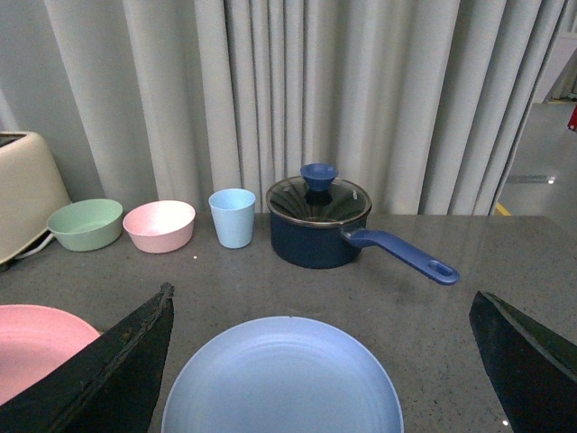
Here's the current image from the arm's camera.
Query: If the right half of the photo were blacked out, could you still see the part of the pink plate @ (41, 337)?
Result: yes
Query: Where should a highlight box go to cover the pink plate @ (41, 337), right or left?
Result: left
